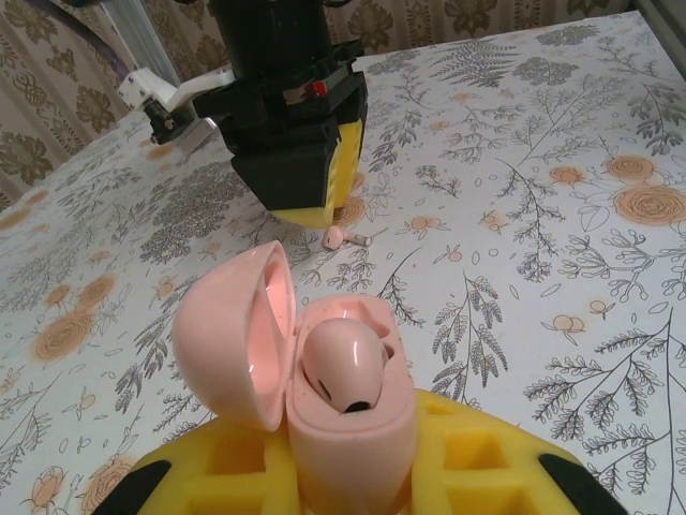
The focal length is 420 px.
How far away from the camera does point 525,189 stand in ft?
0.946

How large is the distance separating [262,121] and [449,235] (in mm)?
139

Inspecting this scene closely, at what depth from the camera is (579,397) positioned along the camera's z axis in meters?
0.180

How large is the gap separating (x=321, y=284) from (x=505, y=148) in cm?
18.6

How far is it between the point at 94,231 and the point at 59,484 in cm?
25.7

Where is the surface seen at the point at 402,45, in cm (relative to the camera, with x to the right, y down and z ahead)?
(8.2, -31.2, 61.1)

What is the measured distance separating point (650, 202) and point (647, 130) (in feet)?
0.282

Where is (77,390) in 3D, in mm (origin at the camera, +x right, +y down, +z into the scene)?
(-167, 82, 257)

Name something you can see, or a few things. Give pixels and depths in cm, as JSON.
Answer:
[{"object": "lid", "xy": [230, 333], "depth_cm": 5.7}, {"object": "coral-pink charging case", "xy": [348, 445], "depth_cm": 5.6}]

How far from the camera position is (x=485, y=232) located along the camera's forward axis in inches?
10.54

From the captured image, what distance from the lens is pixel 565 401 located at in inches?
7.08

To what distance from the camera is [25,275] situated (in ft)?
1.232

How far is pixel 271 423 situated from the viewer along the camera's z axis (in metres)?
0.061

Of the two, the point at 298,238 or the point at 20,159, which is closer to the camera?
the point at 298,238

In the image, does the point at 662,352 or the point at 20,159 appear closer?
the point at 662,352

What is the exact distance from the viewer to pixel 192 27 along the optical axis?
68.4 centimetres

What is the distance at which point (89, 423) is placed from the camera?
0.235m

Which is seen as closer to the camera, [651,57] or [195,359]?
[195,359]
